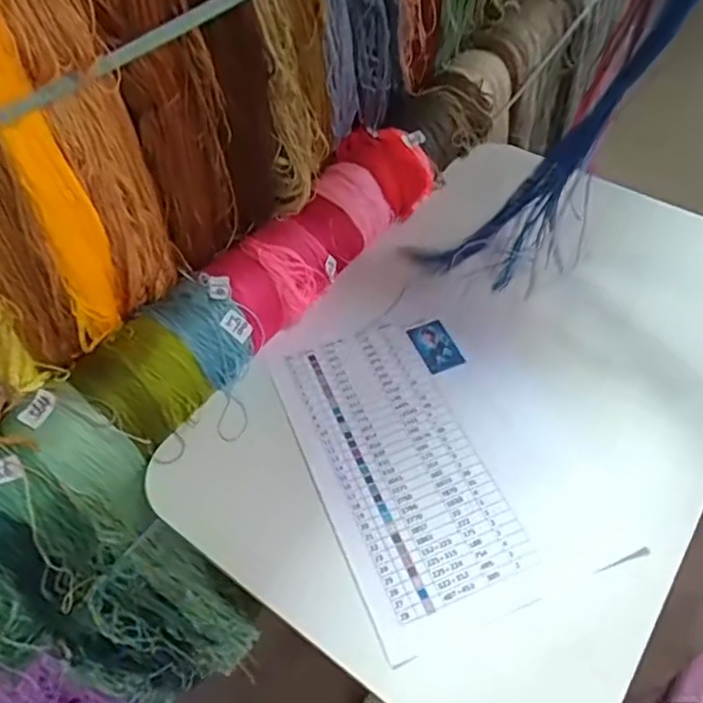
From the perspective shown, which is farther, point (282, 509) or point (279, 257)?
point (279, 257)

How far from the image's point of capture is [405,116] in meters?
0.676

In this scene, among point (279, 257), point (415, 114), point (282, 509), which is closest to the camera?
point (282, 509)

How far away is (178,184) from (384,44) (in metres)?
0.259

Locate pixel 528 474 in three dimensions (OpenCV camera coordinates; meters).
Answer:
(0.142, 0.099, 0.499)

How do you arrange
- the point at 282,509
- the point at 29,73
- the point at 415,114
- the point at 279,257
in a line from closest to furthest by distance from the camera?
1. the point at 29,73
2. the point at 282,509
3. the point at 279,257
4. the point at 415,114

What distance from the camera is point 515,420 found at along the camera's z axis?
536 millimetres

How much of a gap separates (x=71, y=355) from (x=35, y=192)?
0.145 meters

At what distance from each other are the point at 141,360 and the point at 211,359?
0.058m

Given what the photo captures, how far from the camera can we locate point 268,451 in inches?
20.36

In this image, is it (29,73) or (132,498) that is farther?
(132,498)

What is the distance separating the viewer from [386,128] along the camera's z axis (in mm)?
666

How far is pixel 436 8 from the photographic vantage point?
0.643 metres

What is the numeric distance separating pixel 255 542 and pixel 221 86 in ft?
1.167

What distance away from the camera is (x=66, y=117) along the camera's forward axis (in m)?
0.404

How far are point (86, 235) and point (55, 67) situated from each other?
0.379ft

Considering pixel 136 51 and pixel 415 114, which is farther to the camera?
pixel 415 114

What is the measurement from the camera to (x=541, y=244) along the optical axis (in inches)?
23.23

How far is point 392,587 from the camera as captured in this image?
1.479ft

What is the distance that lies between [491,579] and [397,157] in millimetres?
419

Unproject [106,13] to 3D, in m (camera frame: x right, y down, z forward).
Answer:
(-0.156, -0.215, 0.396)

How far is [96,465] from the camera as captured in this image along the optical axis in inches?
18.50

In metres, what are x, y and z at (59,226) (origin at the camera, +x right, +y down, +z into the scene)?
(-0.205, -0.088, 0.436)
